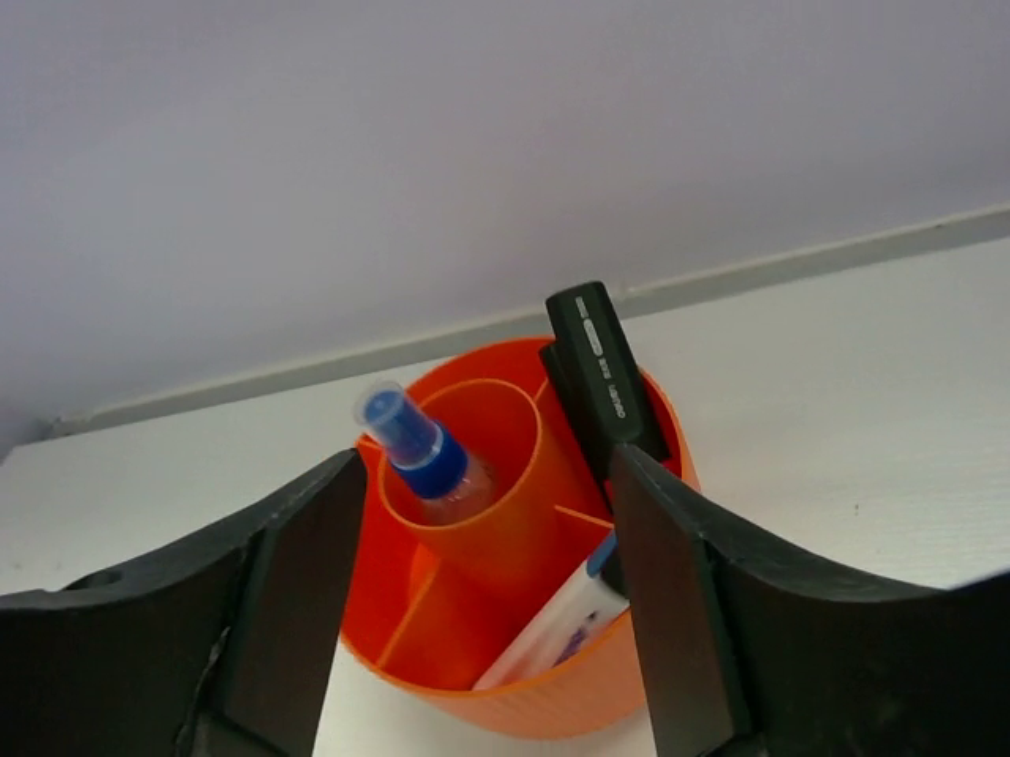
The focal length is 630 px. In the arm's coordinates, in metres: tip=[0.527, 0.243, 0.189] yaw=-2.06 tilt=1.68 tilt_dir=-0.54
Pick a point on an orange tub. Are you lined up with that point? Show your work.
Orange tub: pixel (430, 619)
Where the gripper would land if lowered straight down: (593, 611)
Error right in the picture ≈ -0.058 m
Error up in the picture ≈ 0.007 m
Picture right, in the arm's axes = (cos(yaw), sin(yaw)) = (cos(-2.06), sin(-2.06)) = (-0.470, -0.883)
Picture up, in the arm's axes = (-sin(yaw), cos(yaw)) = (0.883, -0.470)
Move = error right × picture right + error up × picture up = -0.058 × (-0.470, -0.883) + 0.007 × (0.883, -0.470) = (0.033, 0.048) m
New position = tip + move = (0.527, 0.243) + (0.033, 0.048) = (0.560, 0.291) m
Length of the move = √(0.033² + 0.048²) = 0.058 m
Lined up (within 0.02 m)? 0.058 ≥ 0.02, so no
